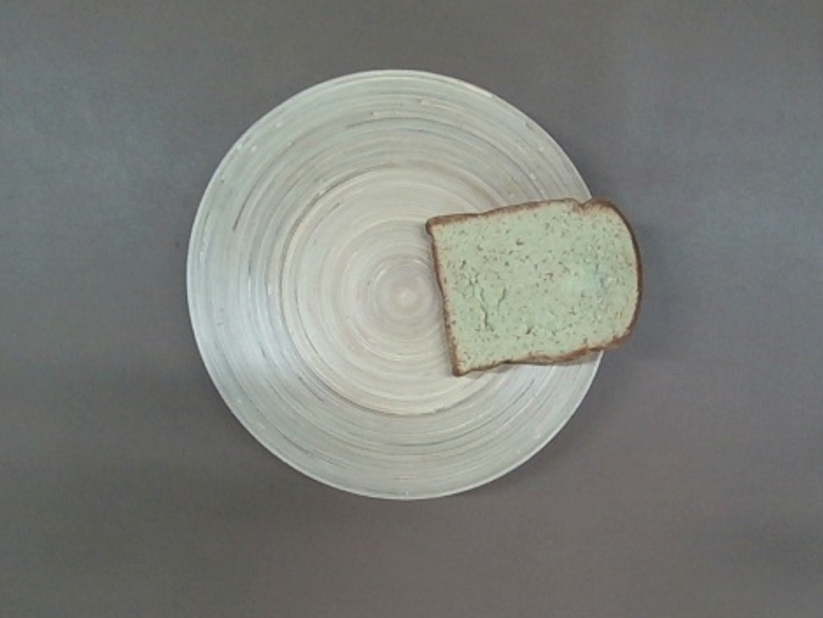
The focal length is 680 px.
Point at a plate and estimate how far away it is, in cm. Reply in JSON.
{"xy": [391, 280], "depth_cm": 51.2}
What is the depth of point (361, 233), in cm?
50.4
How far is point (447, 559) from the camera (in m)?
0.556
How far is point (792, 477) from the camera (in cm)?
53.9
